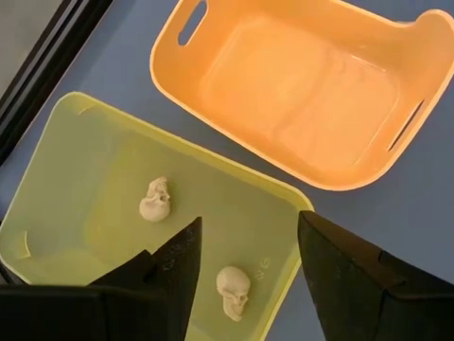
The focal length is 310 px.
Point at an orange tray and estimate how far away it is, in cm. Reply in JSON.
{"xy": [313, 79], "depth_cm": 21.5}
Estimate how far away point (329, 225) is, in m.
0.092
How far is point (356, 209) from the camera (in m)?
0.199
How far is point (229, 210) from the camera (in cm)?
22.5
